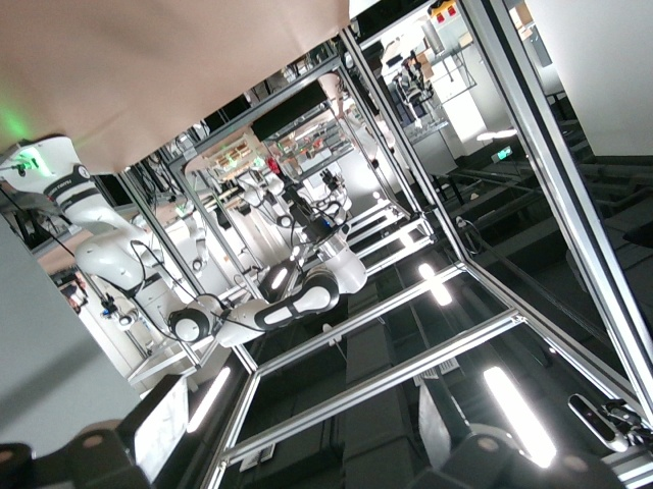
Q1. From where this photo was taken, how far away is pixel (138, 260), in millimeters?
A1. 1148

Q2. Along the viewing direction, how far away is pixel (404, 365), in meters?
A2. 1.274

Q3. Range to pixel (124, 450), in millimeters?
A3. 101

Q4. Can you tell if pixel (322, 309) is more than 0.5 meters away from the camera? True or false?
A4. True.

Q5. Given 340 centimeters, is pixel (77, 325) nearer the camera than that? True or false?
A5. True.

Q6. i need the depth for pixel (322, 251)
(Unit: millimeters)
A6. 1154

